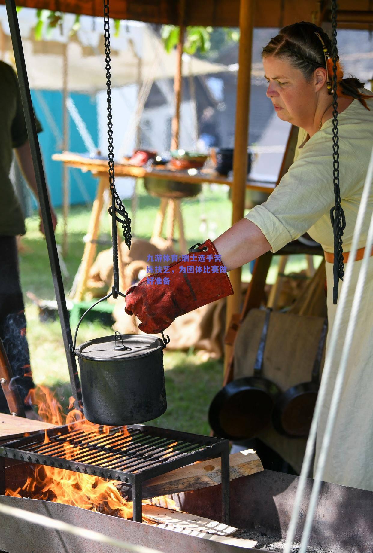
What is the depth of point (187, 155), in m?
5.227
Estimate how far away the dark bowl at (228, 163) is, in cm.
484.0
